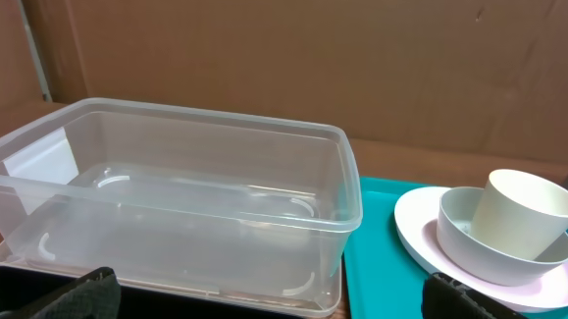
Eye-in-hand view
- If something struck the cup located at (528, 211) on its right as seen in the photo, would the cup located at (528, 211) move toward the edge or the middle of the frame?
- The middle
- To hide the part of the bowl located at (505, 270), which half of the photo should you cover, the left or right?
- Right
